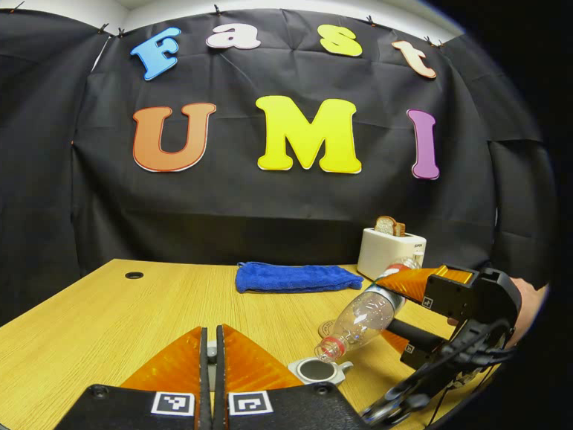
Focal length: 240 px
The point at [294, 247] sits seventy-five centimetres from the camera.
The distance between the lens and the point at [111, 117] is sixty-five centimetres.
The distance between the camera and the point at [230, 122] comes out to seventy-three centimetres.
The depth of the point at [144, 197] is sixty-eight centimetres.
The point at [366, 145] appears at a camera distance of seventy-five centimetres.
The point at [356, 133] sits seventy-five centimetres from the camera.
